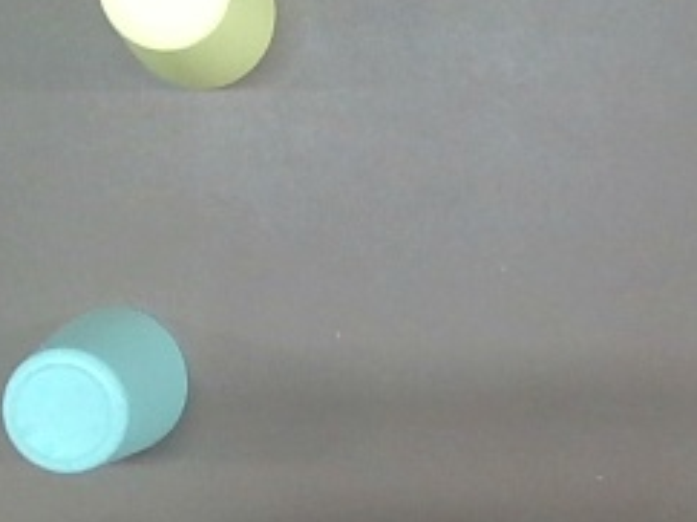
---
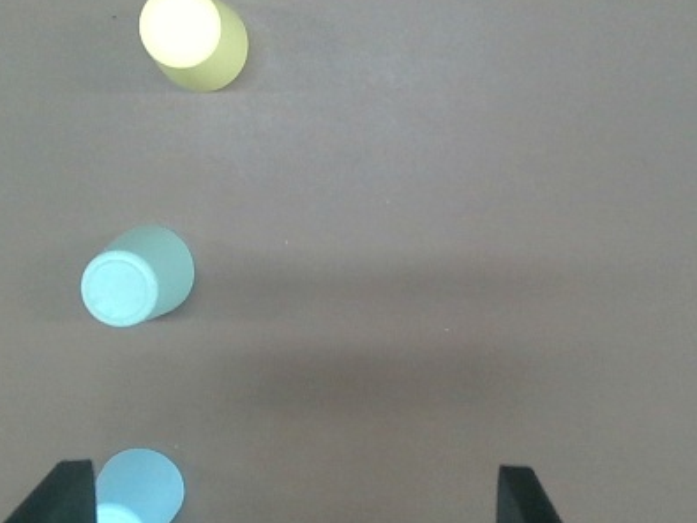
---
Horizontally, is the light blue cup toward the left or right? left
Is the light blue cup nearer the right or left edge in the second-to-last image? left
